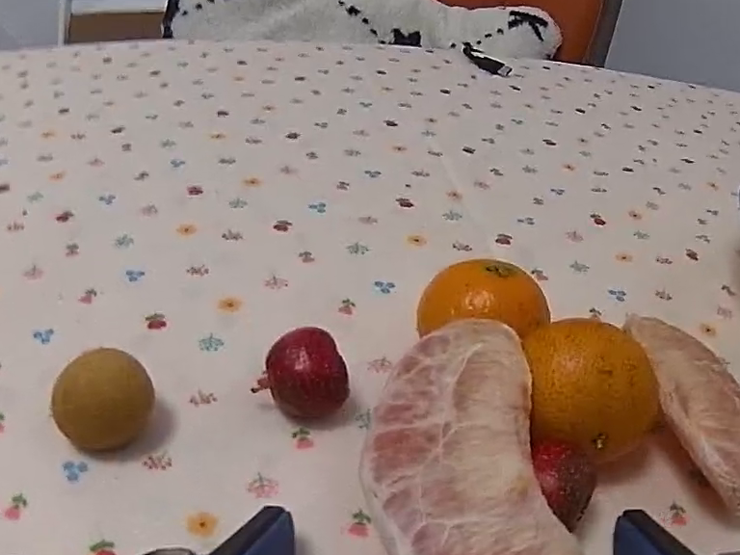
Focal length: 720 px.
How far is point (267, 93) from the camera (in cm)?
37.5
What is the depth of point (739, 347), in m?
0.267
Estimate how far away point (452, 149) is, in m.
0.354
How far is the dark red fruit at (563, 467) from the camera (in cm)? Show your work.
Physical size ≈ 2.0 cm
Opposite edges: (553, 439), (582, 516)
Apparent size = √((582 − 553)² + (516 − 439)²) = 82 px
Depth = focal length × physical size / apparent size = 720 × 2.0 / 82 = 17.6 cm
